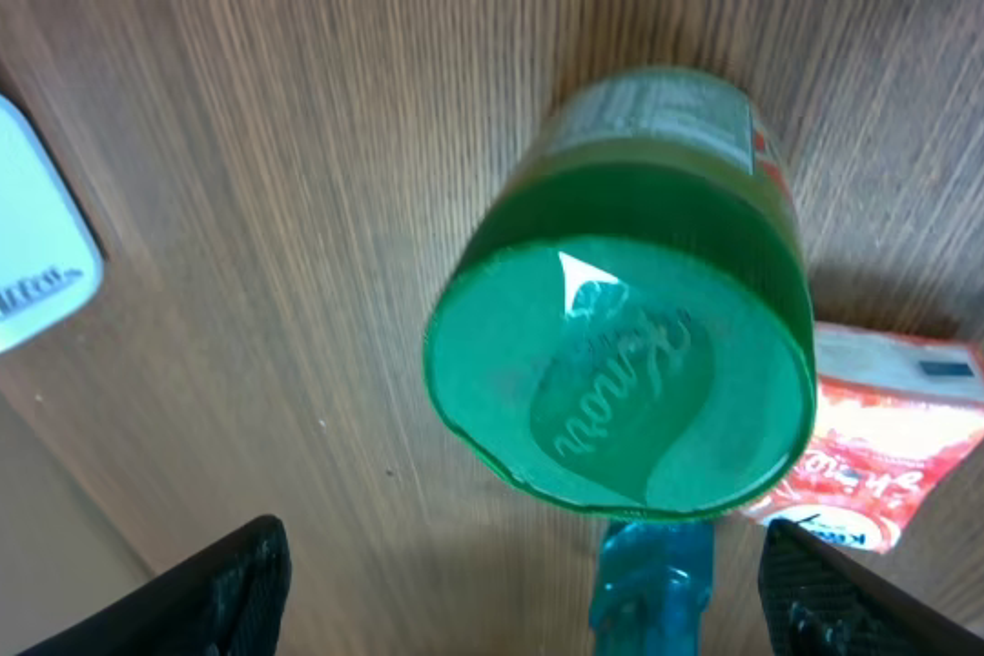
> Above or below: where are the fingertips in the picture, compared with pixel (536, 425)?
below
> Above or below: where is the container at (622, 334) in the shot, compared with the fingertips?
above
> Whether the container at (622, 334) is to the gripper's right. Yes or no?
yes
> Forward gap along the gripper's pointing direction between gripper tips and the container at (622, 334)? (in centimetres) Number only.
0.8
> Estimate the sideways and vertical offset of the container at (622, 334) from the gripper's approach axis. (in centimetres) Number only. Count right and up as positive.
[1.5, 3.4]
